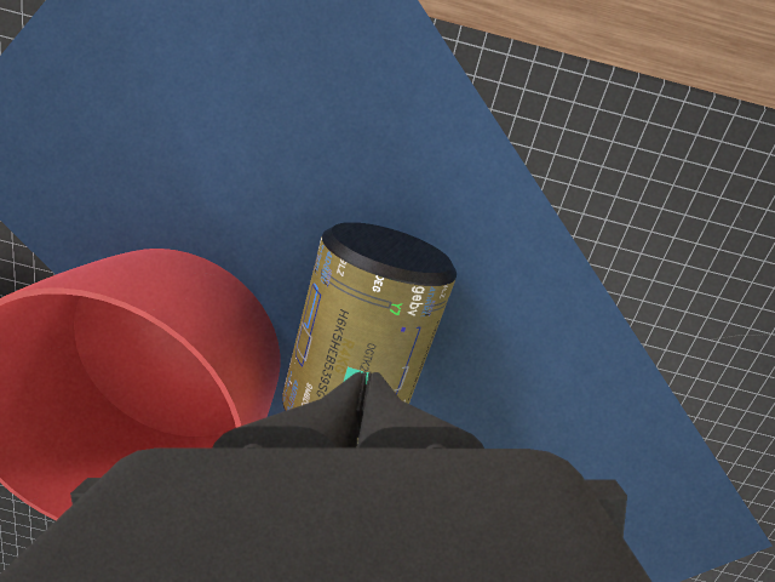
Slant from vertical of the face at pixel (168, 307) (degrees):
1
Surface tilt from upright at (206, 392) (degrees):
90
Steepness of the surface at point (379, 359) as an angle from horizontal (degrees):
15
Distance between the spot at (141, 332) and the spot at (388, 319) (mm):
192
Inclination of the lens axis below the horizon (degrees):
68
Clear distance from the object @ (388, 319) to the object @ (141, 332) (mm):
9
